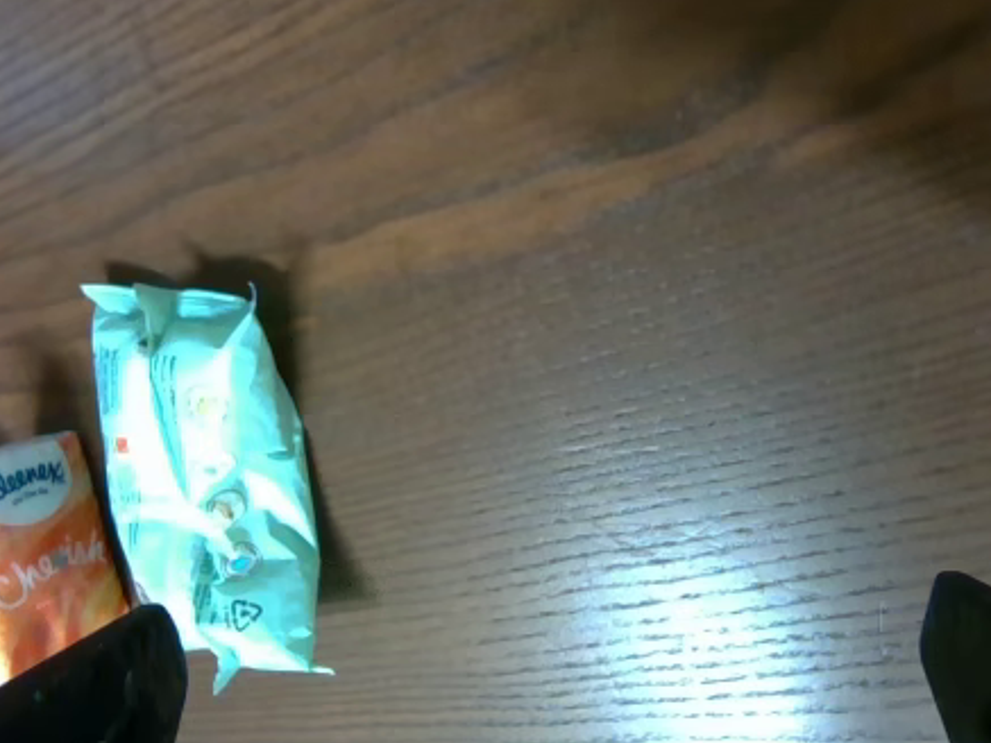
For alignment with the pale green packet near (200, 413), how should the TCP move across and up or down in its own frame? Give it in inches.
3.8 inches left, 1.0 inches down

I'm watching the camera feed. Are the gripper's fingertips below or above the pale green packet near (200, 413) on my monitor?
below

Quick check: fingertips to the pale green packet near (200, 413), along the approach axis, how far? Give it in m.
about 0.116 meters

